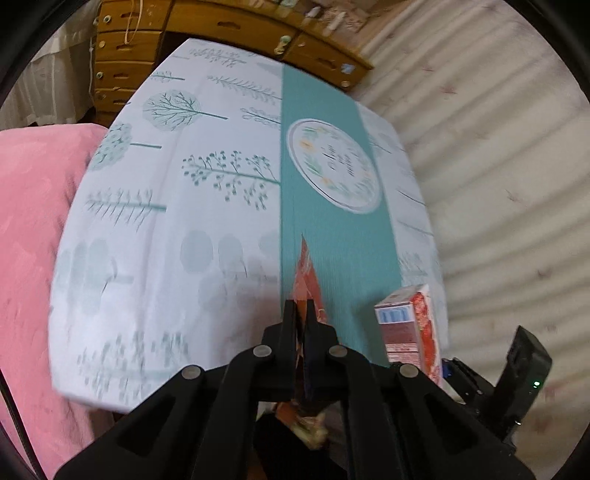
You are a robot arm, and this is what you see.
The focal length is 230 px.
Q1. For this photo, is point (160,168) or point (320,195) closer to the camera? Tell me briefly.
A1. It's point (160,168).

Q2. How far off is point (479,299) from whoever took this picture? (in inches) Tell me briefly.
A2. Looks like 15 inches.

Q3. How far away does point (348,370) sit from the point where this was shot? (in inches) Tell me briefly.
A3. Roughly 3 inches from the viewpoint.

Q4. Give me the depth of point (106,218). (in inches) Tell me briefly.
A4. 6 inches, roughly.

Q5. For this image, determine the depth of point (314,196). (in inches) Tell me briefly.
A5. It's roughly 12 inches from the lens.

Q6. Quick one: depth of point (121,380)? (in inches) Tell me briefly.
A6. It's about 5 inches away.

